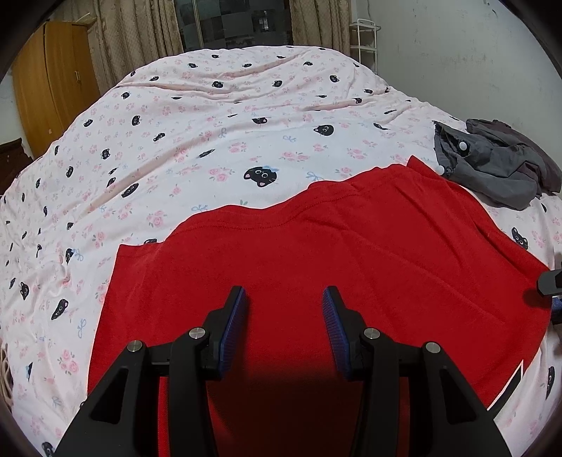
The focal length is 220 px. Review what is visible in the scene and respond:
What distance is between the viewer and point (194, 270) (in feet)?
0.434

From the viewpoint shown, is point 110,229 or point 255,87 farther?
point 255,87

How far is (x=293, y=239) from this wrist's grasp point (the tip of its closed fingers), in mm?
38

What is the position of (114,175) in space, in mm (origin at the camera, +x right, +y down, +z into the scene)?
(-338, -126, 324)

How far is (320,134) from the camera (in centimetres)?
26.8

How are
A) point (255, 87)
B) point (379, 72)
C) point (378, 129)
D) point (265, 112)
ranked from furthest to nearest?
point (379, 72) > point (255, 87) > point (265, 112) > point (378, 129)

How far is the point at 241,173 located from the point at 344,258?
142 millimetres

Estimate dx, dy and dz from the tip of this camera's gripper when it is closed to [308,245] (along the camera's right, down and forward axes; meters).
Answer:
(0.017, -0.030, 0.011)

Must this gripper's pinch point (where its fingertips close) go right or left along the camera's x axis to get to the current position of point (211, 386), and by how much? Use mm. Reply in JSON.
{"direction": "left", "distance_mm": 36}

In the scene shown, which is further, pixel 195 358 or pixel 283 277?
pixel 283 277

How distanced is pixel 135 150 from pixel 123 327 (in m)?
0.477

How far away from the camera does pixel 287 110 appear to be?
1.250 ft

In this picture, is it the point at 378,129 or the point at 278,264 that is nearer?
the point at 278,264

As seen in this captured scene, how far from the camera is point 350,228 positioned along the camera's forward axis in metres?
0.145

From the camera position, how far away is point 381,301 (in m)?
0.110

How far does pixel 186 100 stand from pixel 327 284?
602mm

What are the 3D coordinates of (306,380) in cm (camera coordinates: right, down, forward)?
(1.2, 6.9, 8.7)

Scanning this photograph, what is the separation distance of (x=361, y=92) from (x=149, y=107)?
0.596 metres

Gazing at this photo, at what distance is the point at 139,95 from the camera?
413 millimetres

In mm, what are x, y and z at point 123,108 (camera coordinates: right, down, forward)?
(-450, -370, 403)

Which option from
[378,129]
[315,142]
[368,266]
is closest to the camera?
[368,266]

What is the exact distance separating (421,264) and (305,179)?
0.412 feet

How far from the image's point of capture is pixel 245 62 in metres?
0.516

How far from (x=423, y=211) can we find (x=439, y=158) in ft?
0.558

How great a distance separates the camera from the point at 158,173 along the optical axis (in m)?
0.266

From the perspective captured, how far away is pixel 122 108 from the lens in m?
0.401

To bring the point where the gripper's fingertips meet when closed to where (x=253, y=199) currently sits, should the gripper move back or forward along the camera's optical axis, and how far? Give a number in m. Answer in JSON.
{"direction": "forward", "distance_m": 0.057}
